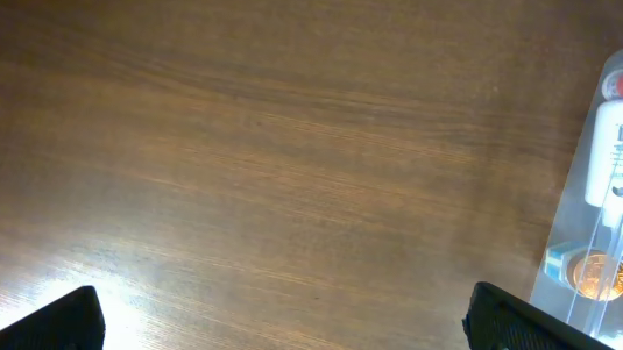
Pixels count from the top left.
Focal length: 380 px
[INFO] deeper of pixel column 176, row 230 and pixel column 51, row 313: Pixel column 176, row 230
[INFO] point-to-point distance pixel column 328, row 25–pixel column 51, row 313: 37.6 centimetres
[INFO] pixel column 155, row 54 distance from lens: 40.8 centimetres
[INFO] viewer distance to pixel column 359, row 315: 38.9 centimetres
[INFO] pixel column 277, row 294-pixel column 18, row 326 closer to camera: Pixel column 18, row 326
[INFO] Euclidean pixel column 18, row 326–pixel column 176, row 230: 34.9 centimetres
